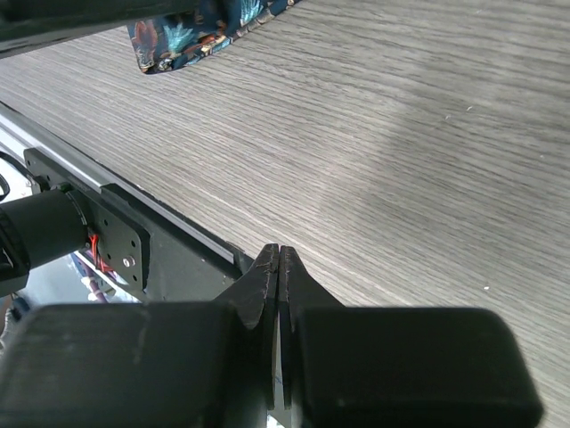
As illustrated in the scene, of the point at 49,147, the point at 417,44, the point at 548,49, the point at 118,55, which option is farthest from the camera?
the point at 49,147

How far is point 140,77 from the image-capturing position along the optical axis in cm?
23.1

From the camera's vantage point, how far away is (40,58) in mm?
299

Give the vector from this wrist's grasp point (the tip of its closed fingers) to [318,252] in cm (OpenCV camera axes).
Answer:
(2.1, 0.4, 4.5)

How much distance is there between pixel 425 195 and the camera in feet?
0.490

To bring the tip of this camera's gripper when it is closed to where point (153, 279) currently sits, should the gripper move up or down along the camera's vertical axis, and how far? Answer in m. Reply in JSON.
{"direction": "down", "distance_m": 0.041}

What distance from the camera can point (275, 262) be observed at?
122 millimetres

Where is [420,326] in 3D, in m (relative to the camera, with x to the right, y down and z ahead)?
(0.013, 0.011, 0.034)

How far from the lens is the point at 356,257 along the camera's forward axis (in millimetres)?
181

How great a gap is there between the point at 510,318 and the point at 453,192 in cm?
5.9

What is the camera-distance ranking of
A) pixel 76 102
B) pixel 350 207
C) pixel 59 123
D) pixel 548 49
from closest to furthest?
pixel 548 49
pixel 350 207
pixel 76 102
pixel 59 123

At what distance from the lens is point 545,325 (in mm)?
139

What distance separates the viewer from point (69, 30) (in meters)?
0.112

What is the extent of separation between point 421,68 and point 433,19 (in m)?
0.017

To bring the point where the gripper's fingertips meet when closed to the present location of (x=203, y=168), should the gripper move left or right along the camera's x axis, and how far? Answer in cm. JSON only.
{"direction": "left", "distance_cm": 5.1}

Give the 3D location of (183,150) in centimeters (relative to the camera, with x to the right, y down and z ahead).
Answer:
(-6.8, -4.2, 23.1)

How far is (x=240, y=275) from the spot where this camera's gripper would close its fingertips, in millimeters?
107

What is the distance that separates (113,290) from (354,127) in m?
0.323

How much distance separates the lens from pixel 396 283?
0.172 metres

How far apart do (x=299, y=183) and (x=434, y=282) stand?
8.2cm

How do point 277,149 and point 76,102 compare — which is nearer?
point 277,149

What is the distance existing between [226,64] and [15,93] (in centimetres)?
29.9

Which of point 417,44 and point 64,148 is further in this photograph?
point 64,148

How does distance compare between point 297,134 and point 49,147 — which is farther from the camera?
point 49,147

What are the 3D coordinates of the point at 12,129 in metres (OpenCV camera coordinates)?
(-0.307, -0.094, 0.387)

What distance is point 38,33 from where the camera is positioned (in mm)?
102

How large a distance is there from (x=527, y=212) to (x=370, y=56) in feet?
0.283
